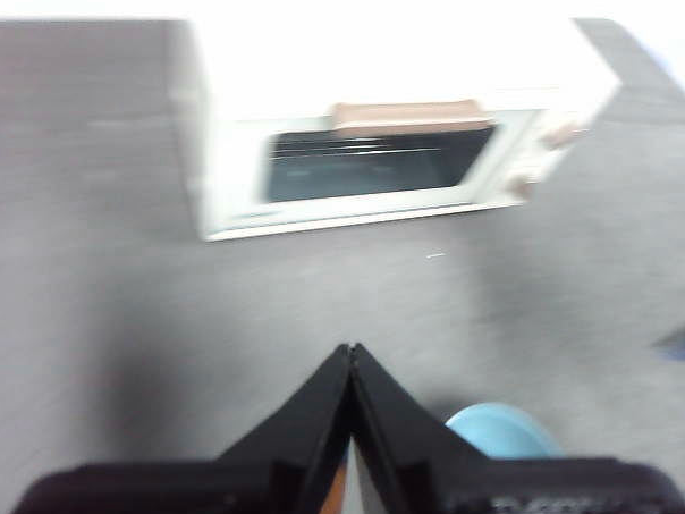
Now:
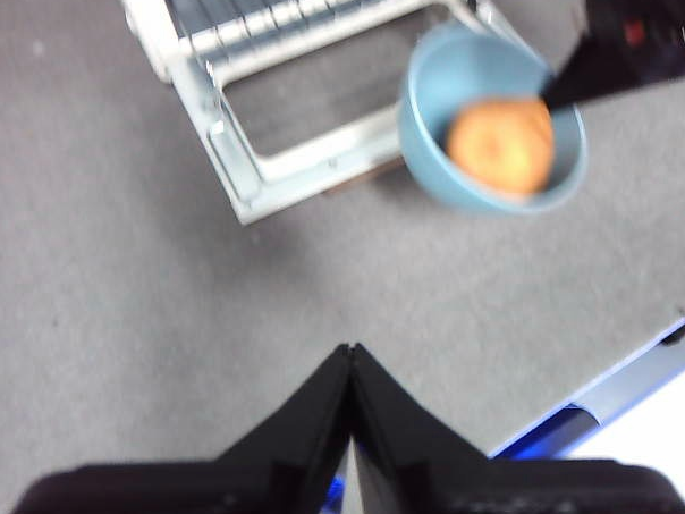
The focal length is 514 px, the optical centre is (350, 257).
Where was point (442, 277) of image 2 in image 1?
hidden
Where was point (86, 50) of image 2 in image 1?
[152, 186]
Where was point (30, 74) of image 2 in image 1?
[93, 193]
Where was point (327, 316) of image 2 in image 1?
hidden
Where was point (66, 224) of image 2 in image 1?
[85, 345]
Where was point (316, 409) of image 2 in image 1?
on the gripper
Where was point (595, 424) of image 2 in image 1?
out of view
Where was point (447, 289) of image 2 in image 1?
hidden
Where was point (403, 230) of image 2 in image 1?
hidden
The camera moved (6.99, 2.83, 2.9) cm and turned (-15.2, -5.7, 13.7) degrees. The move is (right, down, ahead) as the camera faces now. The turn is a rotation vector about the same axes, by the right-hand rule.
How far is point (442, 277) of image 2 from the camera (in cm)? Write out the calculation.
Match in image 1: hidden, so can't triangulate
Estimated depth: about 42.6 cm
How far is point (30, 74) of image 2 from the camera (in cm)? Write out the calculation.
Match in image 1: (93, 193)
Lens distortion: small
Corrected for the turn = (93, 193) rotated by (15.2, 5.7, -13.7) degrees = (118, 114)
Disparity in x = 118 - 30 = 88 px
Pixels from centre = 118 - 350 = -232 px
Depth = (focal length * move right - pixels from centre * move ahead) / disparity = (514 * 6.99 - (-232) * 2.9) / 88 = (3592.86 - (-672.8)) / 88 = 4265.66 / 88 = 48.5 cm
